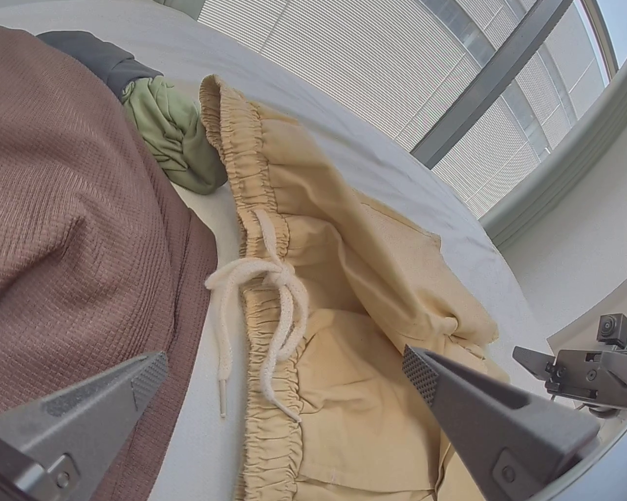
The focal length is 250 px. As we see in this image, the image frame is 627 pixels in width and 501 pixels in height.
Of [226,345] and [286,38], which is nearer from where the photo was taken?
[226,345]

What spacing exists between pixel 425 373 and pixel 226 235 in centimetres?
16.3

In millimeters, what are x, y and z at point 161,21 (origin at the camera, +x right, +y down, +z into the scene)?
(-393, -617, 438)

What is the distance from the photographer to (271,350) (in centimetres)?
13.3

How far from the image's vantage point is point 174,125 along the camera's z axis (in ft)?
0.58

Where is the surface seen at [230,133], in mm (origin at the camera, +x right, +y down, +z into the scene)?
(-57, -81, 158)

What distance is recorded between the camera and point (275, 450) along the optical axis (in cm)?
10.9

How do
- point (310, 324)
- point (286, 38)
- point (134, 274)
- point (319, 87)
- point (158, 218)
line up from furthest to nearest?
point (319, 87) → point (286, 38) → point (310, 324) → point (158, 218) → point (134, 274)

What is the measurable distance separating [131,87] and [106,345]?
0.20 m

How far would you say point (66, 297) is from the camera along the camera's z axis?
0.07m

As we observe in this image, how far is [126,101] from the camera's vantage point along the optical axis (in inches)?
6.00

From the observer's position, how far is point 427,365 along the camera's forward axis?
3.25 inches

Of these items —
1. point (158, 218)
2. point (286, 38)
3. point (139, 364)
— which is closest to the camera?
point (139, 364)

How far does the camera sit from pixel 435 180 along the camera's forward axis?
1155mm

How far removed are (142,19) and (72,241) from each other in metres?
0.71

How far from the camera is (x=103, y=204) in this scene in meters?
0.10

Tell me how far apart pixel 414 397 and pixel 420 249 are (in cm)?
27.0

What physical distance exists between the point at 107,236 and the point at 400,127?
4.967 ft

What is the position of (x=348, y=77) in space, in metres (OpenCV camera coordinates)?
(0.189, -0.823, 1.061)

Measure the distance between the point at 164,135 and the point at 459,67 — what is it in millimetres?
1542

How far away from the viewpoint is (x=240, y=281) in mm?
150

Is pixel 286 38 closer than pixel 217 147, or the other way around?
pixel 217 147

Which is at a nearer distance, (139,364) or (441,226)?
(139,364)
